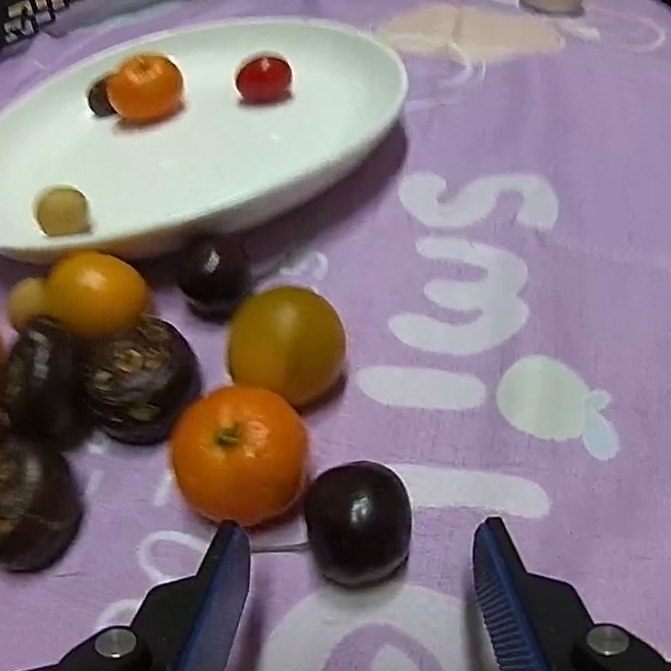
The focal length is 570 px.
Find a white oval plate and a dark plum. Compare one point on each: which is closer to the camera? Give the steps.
White oval plate: pixel (225, 156), depth ≈ 26.4 cm
Dark plum: pixel (357, 515), depth ≈ 13.1 cm
Comparison: 13.1 < 26.4
Answer: dark plum
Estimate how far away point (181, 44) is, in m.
0.330
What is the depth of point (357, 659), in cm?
13.0
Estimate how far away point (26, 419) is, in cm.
15.5
